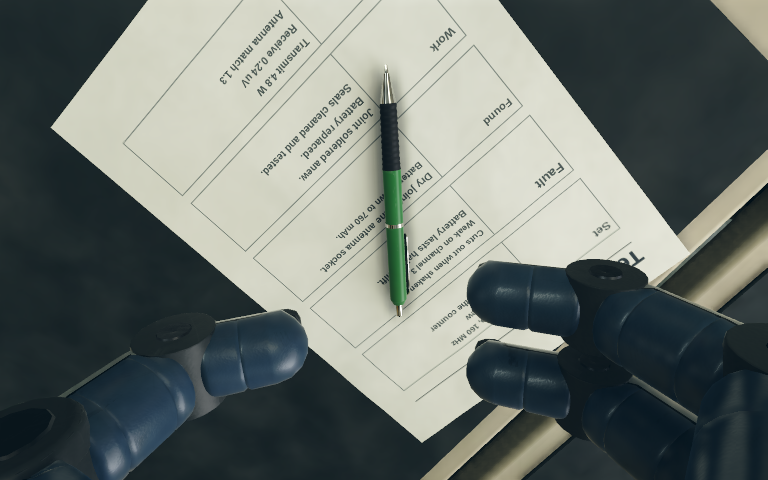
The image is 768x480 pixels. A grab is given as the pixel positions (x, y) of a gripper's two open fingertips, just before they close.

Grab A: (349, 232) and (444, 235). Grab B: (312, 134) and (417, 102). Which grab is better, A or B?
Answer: A

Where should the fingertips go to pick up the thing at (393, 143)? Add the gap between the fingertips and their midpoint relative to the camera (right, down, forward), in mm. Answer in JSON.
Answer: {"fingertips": [[364, 203], [422, 200]], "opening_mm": 33, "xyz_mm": [5, -21, 242]}

